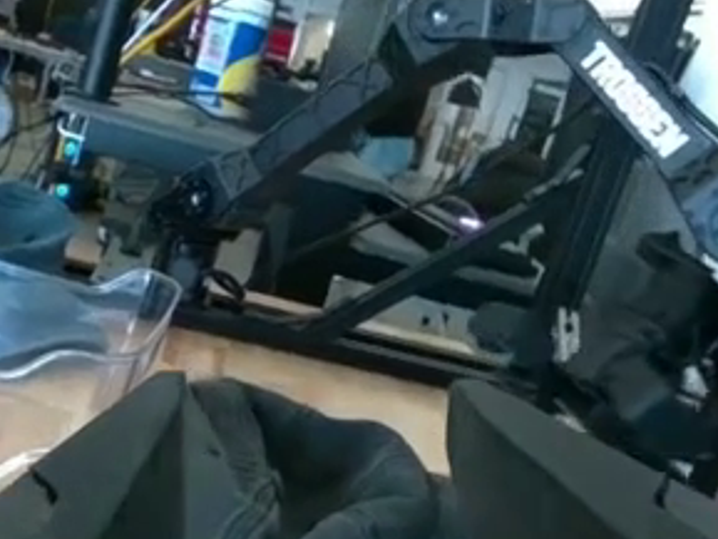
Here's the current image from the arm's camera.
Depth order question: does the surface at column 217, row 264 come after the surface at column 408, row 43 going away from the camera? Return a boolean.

True

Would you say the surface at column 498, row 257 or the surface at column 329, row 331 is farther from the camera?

surface at column 498, row 257

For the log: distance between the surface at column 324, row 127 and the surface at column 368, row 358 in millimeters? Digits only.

182

